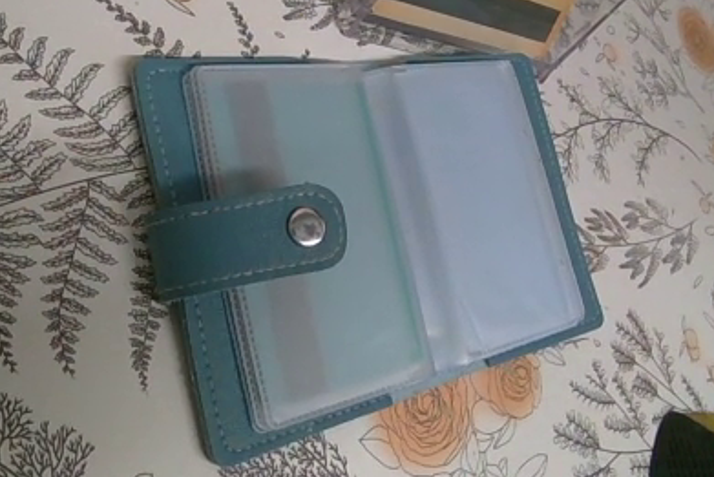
Work out how far the gripper fingertips are from the card holder near (x=444, y=269).
[A] 133.4cm
[B] 61.5cm
[C] 13.1cm
[D] 28.4cm

C

How far are the pincers' tips from the round metal snap?
[A] 39.5cm
[B] 8.3cm
[C] 86.2cm
[D] 18.1cm

B

Please say whether the teal strap lies to the right of the robot's hand.
[A] Yes
[B] No

B

I'd like the distance from the camera to the teal strap.
[A] 9.0cm
[B] 30.4cm
[C] 16.6cm

C

